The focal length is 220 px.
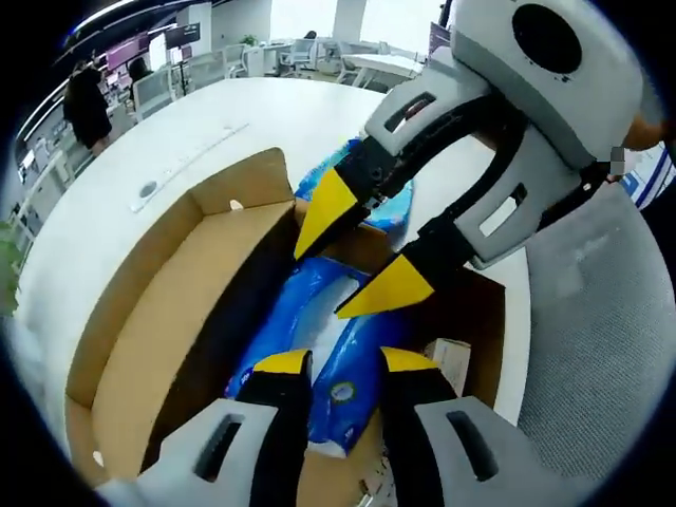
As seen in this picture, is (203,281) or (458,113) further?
(203,281)

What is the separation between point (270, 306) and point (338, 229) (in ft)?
0.231

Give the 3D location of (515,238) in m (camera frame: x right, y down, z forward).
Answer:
(0.064, -0.005, 0.066)

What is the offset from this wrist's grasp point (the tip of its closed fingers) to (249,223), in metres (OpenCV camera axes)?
(-0.063, -0.070, 0.018)

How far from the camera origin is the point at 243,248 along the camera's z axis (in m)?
0.119

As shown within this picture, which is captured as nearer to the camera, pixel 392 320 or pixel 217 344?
pixel 217 344

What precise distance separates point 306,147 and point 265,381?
1.143 feet

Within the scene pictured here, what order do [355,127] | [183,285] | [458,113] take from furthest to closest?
[355,127] → [183,285] → [458,113]

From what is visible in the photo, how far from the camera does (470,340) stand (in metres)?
0.132

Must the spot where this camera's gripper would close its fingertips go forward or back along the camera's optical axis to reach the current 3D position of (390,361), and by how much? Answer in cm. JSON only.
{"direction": "back", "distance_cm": 3.5}

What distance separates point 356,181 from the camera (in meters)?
0.088

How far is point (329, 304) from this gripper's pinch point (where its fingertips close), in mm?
22

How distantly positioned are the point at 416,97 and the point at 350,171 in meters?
0.044

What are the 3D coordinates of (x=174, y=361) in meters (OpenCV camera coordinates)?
(-0.083, 0.054, 0.075)

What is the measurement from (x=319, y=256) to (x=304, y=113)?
1.380ft

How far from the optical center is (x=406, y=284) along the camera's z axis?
0.282 ft

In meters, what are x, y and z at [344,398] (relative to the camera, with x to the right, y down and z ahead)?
(-0.001, 0.087, 0.112)

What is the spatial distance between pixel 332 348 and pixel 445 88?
5.57 inches

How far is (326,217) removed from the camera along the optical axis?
9.8 centimetres

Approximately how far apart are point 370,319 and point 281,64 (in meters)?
4.923

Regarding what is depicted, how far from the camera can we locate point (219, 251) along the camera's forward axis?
13.2 centimetres

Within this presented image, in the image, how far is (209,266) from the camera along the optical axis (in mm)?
123

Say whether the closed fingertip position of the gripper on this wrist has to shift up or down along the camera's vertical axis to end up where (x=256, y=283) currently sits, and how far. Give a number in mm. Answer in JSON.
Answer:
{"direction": "up", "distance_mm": 32}

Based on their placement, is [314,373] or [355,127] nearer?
[314,373]

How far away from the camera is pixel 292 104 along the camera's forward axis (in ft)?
1.526

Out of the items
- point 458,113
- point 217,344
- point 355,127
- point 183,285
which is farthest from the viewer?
point 355,127

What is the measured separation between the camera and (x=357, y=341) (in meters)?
0.122
